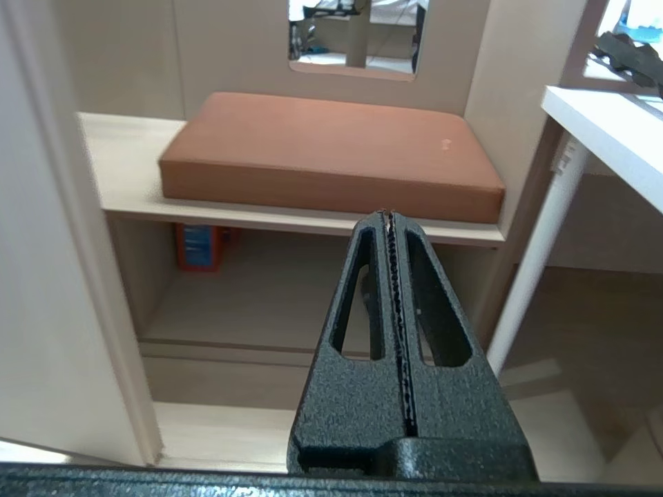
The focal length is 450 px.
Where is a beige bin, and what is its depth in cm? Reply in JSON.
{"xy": [652, 461], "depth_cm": 74.8}
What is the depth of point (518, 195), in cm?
84.4
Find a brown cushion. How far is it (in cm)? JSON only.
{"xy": [268, 150], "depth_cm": 92.4}
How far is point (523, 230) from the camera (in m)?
0.878
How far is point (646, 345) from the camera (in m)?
1.300
